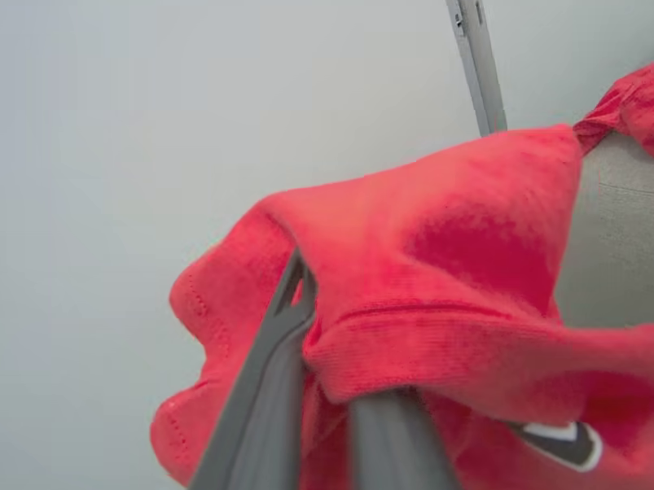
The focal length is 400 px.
How far is point <110, 480> from where the picture was taken?
Answer: 0.483 meters.
From this vantage point, how far off is point <50, 299>?
Answer: 0.395 meters.
Please tell me the depth of point <221, 158> as seen from the camera.
Answer: 0.462 meters.
From point <50, 299>, how far is point <221, 158>?
Answer: 0.237 meters.
Please compare point <342, 136> and point <170, 201> and say which is nearer to the camera.
Answer: Point <170, 201>.
What's the depth to point <71, 481>?
Answer: 0.455 meters.
